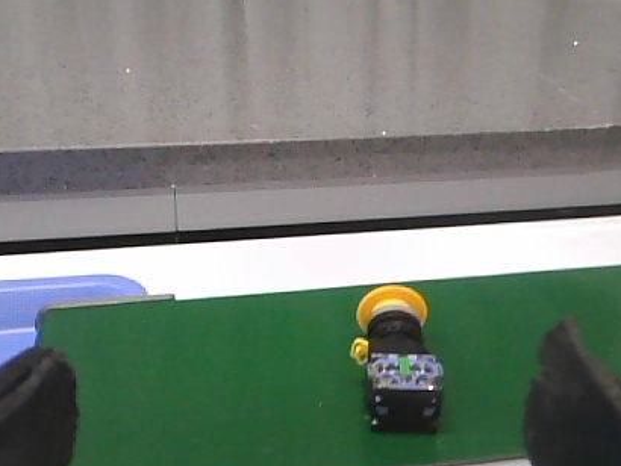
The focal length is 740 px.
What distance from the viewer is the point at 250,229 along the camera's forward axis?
0.652 m

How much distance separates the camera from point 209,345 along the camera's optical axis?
417mm

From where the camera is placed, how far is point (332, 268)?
613 millimetres

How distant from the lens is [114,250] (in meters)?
0.630

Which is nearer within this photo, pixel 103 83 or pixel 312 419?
pixel 312 419

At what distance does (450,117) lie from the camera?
0.674 metres

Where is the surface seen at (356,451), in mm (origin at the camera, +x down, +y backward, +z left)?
(103, -351, -22)

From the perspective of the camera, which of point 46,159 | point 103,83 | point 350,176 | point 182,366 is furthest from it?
point 103,83

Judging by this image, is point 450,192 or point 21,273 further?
point 450,192

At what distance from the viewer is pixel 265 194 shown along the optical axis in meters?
0.635

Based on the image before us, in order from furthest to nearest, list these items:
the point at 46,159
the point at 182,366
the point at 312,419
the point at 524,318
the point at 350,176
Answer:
the point at 350,176, the point at 46,159, the point at 524,318, the point at 182,366, the point at 312,419

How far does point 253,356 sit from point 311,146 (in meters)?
0.252

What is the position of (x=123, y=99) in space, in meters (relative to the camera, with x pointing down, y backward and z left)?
(-0.124, -0.690, 0.174)

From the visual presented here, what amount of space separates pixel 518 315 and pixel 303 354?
0.443 feet

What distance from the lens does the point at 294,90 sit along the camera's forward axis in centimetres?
73.1

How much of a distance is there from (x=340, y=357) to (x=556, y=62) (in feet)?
1.809

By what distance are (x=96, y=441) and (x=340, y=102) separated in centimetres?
43.6

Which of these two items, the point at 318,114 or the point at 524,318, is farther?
the point at 318,114

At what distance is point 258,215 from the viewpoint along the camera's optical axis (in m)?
0.644

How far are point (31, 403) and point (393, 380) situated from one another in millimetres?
278

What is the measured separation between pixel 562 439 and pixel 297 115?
23.06 inches

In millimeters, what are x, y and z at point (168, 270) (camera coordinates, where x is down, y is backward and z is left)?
(30, -604, 115)

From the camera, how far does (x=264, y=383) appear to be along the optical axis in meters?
0.391
